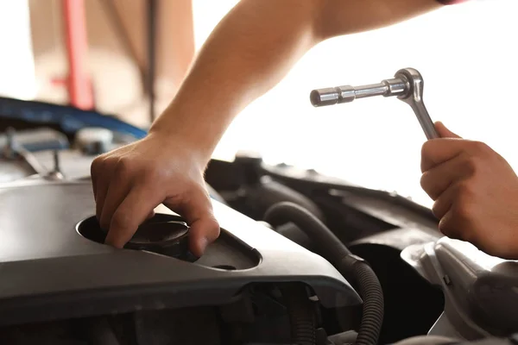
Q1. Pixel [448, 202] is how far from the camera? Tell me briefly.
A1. Around 951 millimeters.

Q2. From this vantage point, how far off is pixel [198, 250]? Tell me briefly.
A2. 895 millimeters or so.

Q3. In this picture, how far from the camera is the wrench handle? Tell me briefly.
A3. Looks like 992 millimeters.

